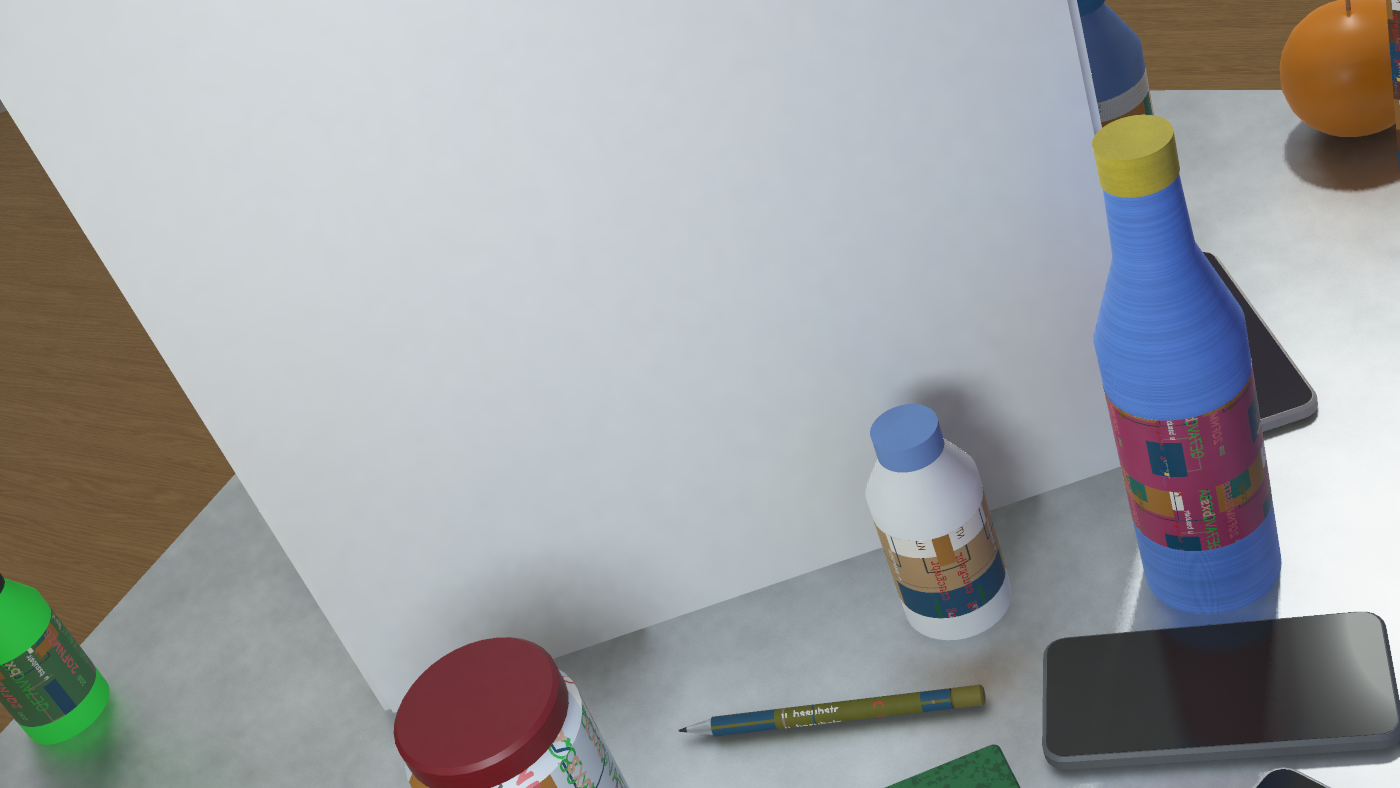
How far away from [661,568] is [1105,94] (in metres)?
0.355

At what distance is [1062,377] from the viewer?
0.826 meters

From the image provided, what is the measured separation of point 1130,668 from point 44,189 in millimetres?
3193

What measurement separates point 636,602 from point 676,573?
1.02 inches

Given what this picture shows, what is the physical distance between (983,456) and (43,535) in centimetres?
204.5

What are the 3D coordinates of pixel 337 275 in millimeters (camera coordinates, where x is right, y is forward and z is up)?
(-151, 738, 50)

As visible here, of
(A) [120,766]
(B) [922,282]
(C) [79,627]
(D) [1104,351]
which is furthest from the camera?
(C) [79,627]

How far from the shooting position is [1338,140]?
1012 millimetres

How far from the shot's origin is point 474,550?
0.835 metres

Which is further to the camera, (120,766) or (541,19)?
(120,766)

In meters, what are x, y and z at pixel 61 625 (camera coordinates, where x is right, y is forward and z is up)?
(-0.340, 0.941, -0.123)

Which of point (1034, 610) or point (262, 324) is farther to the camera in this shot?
point (1034, 610)

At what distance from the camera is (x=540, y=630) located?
0.870 metres

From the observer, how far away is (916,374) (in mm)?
813

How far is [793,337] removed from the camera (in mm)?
791

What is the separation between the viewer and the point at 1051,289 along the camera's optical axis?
0.796 m

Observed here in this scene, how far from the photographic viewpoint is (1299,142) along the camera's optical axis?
1.022m
